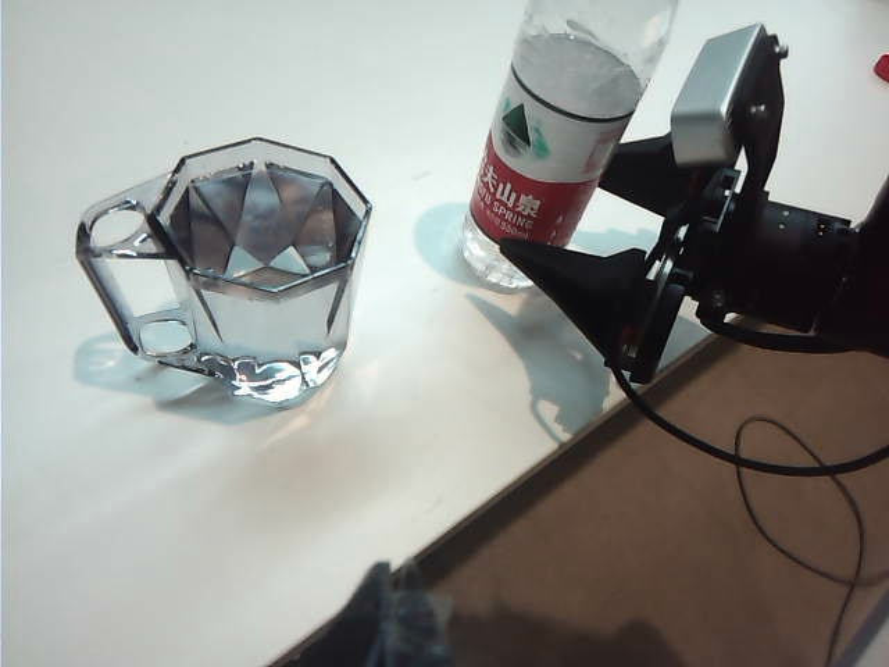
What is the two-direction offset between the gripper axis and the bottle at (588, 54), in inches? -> Shift 2.4 inches right and 2.1 inches up.
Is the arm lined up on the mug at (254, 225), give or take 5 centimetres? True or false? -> false
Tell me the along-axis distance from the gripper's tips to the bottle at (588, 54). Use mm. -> 218 millimetres from the fingertips.
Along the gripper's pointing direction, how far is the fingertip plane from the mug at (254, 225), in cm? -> Roughly 20.6 centimetres.
